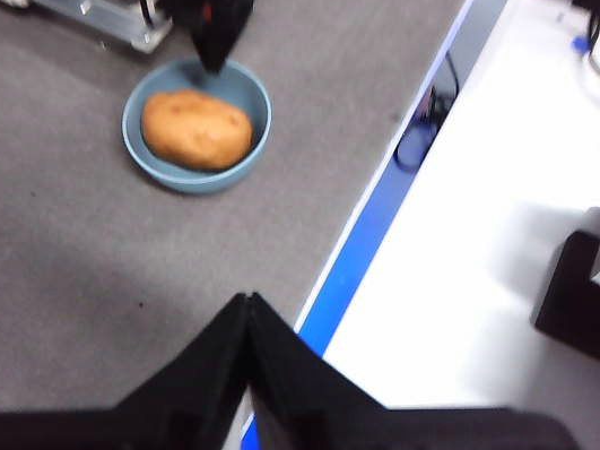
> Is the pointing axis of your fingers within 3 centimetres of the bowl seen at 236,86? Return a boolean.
True
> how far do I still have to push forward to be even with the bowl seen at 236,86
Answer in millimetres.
341
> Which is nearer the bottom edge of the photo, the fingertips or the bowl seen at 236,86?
The fingertips
